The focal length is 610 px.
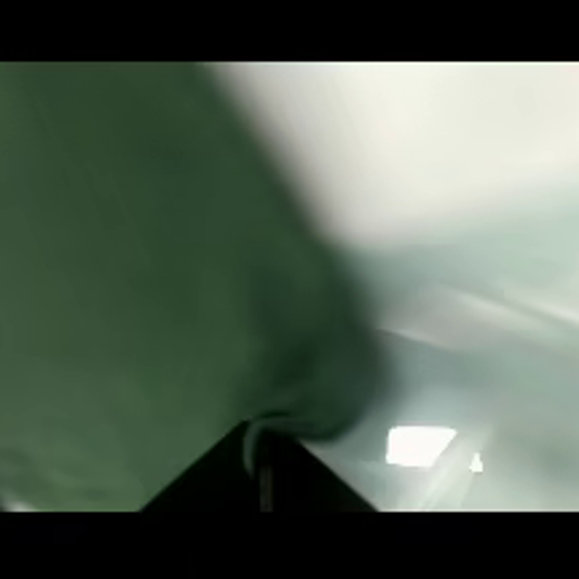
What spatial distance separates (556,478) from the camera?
0.143m

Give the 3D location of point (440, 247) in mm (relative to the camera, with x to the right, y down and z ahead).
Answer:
(31, -9, 131)

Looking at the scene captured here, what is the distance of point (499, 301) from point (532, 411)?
28 mm

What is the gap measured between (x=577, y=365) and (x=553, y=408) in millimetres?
13

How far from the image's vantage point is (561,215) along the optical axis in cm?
11.4

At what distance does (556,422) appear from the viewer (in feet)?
0.448

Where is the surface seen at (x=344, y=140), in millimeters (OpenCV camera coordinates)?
(11, -31, 129)

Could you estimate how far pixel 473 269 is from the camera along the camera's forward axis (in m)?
0.129

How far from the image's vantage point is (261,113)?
0.141 metres

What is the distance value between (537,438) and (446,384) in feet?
0.074

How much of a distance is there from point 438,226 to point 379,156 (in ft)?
0.061

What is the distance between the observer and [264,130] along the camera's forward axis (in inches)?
5.61

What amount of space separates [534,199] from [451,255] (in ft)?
0.070

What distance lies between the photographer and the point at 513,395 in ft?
0.458

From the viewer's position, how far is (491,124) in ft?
0.364

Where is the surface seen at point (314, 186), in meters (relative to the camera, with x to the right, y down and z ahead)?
(0.006, -0.023, 0.142)

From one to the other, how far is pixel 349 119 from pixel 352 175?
0.47 inches

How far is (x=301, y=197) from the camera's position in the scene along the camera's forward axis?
0.146 metres
